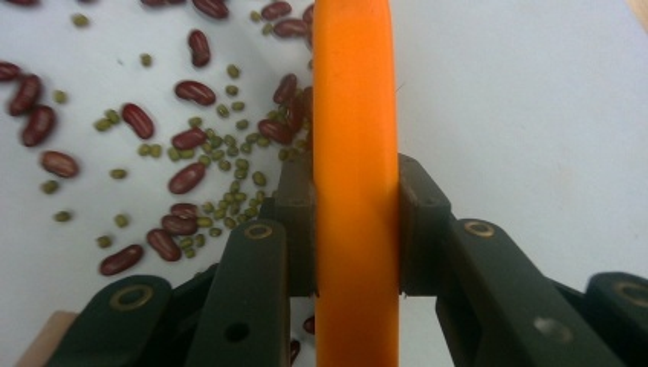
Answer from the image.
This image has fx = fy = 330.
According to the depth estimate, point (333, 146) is 3 in from the camera.
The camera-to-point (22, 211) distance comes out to 5 in.
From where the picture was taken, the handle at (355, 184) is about 3 in away.
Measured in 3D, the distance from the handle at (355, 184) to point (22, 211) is 5 in.
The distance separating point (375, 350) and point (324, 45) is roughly 3 in.
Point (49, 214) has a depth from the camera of 5 in.
